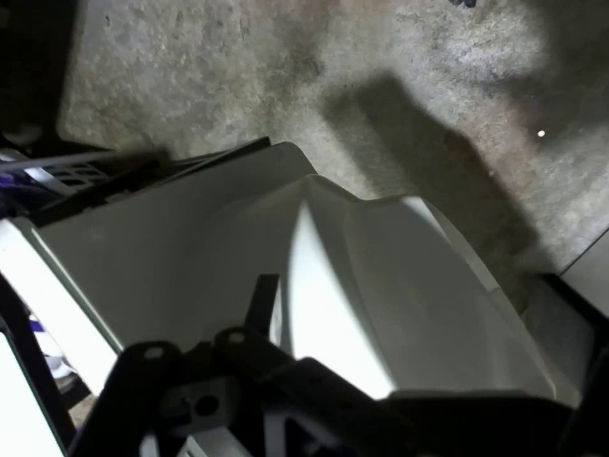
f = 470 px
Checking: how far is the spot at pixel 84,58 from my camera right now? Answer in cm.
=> approximately 127.2 cm
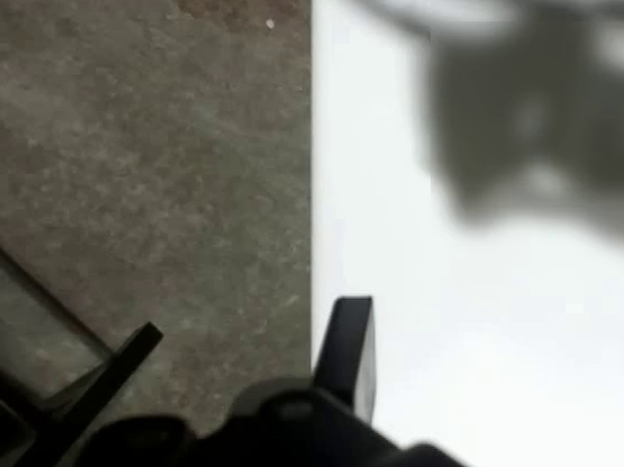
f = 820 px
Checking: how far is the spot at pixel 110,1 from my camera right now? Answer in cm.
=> approximately 112.6 cm
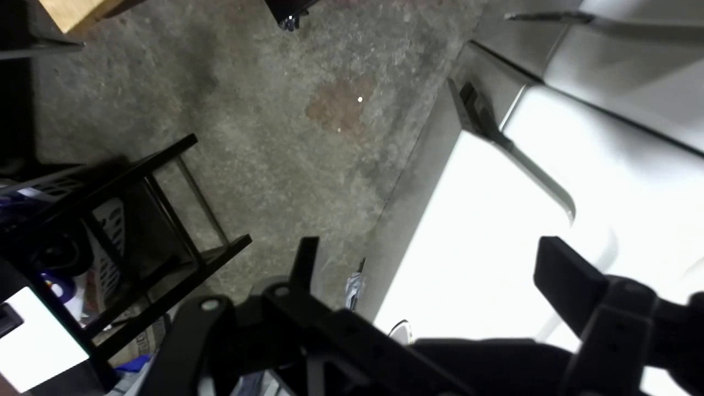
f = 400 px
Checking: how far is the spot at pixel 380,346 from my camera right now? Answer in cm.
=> approximately 8.6 cm
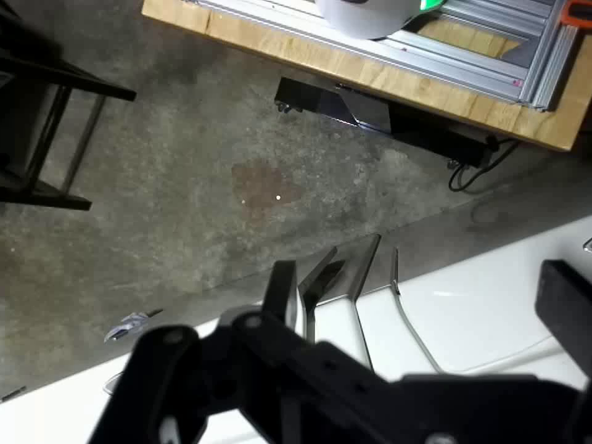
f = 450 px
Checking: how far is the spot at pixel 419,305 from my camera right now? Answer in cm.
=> approximately 55.0 cm
